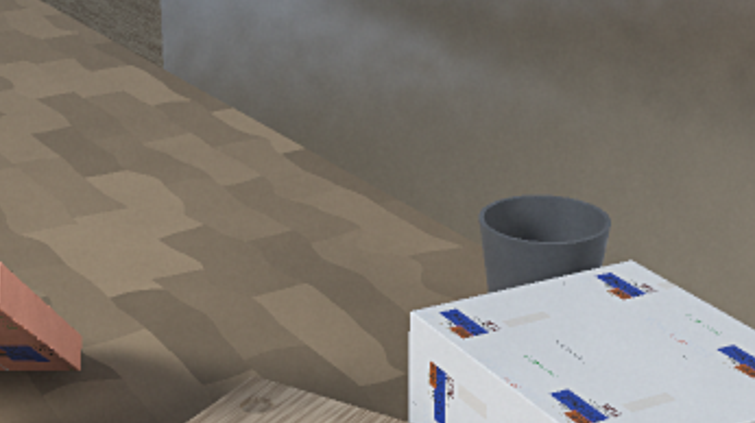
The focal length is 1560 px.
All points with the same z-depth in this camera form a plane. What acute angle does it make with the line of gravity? 22 deg
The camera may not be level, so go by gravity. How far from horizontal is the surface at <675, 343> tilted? 0 deg
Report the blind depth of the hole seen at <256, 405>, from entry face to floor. 4 millimeters
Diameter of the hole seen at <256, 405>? 18 millimeters
